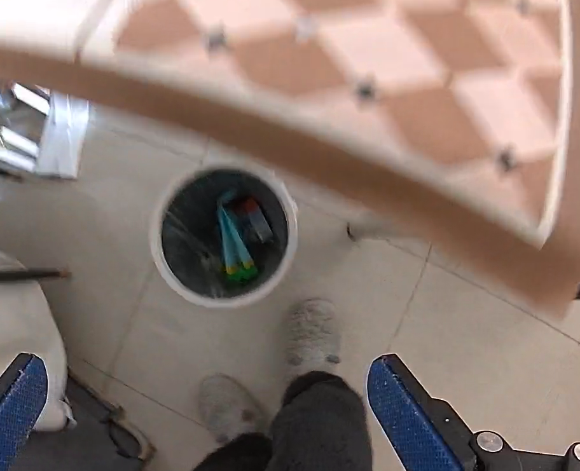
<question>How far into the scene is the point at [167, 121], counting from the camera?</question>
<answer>Around 19.8 cm.</answer>
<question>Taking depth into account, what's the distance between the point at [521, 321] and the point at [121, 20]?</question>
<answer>Around 103.9 cm.</answer>
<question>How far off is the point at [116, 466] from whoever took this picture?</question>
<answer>Around 67.9 cm.</answer>
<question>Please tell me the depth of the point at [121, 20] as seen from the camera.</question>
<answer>Around 18.7 cm.</answer>
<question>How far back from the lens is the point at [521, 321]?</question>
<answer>Around 87.7 cm.</answer>
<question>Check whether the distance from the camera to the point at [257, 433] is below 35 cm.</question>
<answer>Nope.</answer>
